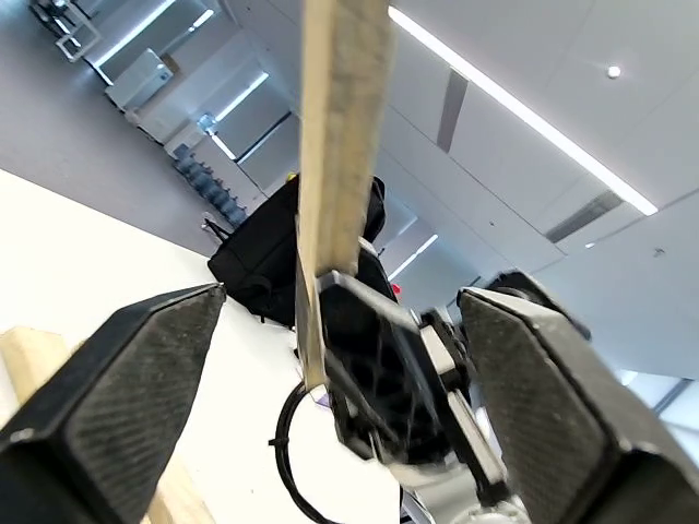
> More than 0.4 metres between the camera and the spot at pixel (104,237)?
Yes.
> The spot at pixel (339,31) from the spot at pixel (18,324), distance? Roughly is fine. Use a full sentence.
The real-world distance between the spot at pixel (339,31) and the spot at pixel (18,324) is approximately 0.33 metres.
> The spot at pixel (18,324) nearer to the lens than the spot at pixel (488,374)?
No.
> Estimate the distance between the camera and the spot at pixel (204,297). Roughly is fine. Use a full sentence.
The spot at pixel (204,297) is at a depth of 0.09 metres.
